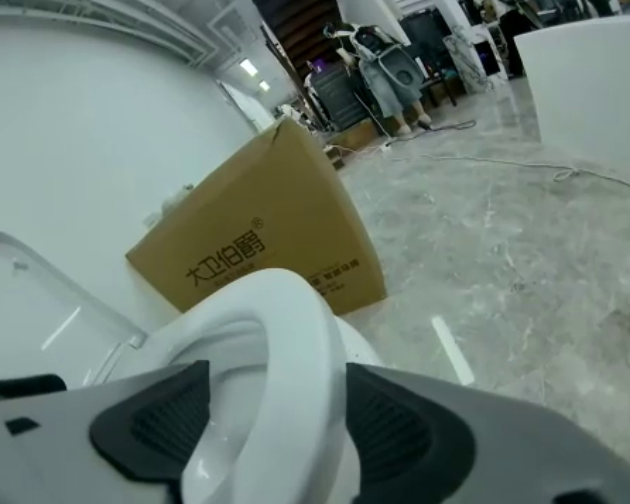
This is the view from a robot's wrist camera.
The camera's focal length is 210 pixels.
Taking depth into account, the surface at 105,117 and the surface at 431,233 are 1.82m apart.
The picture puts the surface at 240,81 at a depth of 4.09m.
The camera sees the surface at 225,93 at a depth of 3.27m.
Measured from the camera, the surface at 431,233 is 0.89m away.
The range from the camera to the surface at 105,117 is 0.75m.
